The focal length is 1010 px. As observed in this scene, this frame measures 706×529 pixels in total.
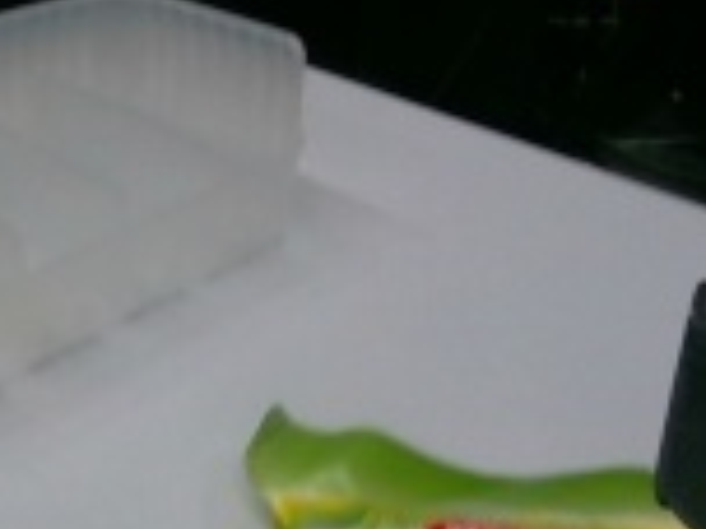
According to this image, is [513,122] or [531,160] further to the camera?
[513,122]

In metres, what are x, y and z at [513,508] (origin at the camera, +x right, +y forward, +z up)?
(0.049, 0.334, -0.077)

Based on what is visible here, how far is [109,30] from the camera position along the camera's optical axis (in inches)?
20.02

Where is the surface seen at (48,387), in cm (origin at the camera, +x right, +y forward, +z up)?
(-11.7, 37.5, -4.7)

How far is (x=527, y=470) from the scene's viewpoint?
36.9 cm

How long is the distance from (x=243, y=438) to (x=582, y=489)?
11.5 cm

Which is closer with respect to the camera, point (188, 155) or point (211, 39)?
point (188, 155)

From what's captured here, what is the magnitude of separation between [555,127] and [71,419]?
1778mm

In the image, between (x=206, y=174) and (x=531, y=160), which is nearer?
(x=206, y=174)

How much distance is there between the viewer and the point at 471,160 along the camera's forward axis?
585 mm

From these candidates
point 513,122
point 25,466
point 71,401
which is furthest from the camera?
point 513,122

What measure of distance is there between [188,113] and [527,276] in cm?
18.1

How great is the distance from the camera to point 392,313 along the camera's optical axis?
44.6cm

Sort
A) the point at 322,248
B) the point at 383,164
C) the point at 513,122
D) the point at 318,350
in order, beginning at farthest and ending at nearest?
the point at 513,122 → the point at 383,164 → the point at 322,248 → the point at 318,350

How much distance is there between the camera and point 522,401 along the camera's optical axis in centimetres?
40.4

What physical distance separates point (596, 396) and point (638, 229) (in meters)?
0.147

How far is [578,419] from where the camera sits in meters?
0.399

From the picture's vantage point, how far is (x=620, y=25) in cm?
204.6

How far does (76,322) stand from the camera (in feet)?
1.271

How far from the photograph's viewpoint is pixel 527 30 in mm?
1777

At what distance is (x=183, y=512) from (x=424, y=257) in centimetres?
20.2

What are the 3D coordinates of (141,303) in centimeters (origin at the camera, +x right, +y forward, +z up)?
(-8.9, 41.6, -1.7)

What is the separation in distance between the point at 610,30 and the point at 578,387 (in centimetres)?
173.8
